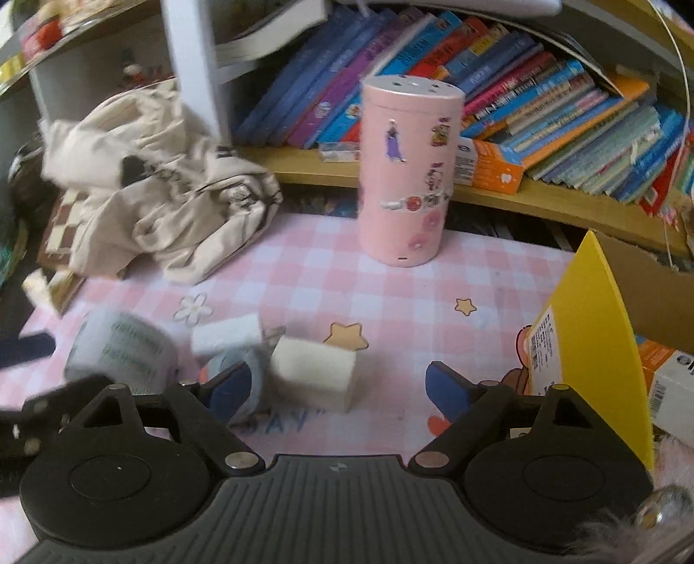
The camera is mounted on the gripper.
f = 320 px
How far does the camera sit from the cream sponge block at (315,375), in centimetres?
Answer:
around 19.1 centimetres
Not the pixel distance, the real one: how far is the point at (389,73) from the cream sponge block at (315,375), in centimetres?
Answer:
around 32.8 centimetres
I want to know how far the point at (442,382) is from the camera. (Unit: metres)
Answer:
around 0.118 metres
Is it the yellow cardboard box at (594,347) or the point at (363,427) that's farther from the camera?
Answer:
the point at (363,427)
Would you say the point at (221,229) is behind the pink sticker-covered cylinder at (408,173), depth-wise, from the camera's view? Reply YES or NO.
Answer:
YES
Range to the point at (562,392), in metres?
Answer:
around 0.073 metres
